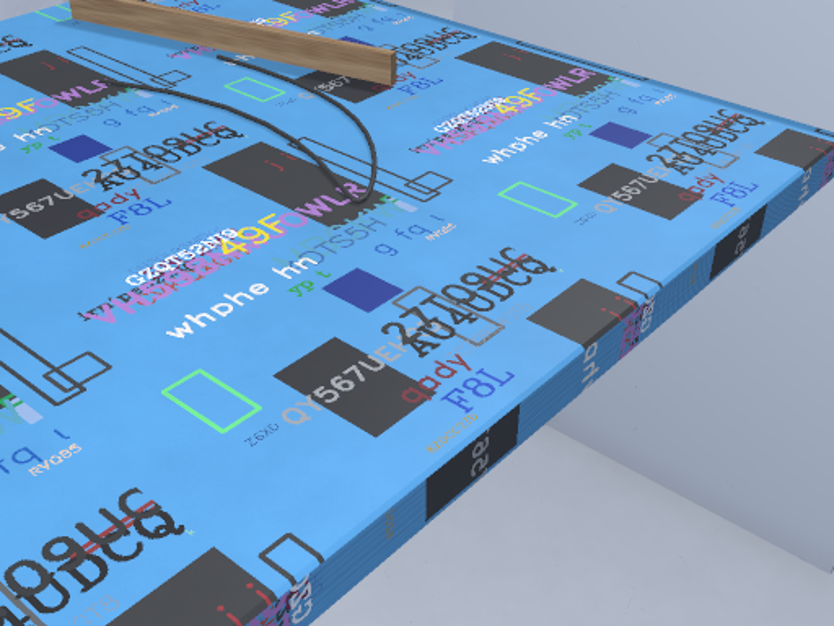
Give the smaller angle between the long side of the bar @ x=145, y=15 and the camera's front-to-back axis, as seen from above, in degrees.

63 deg

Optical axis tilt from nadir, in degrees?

55 deg

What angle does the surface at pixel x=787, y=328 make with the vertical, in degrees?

0 deg

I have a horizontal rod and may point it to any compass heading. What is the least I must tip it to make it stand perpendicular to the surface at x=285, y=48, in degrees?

0 deg

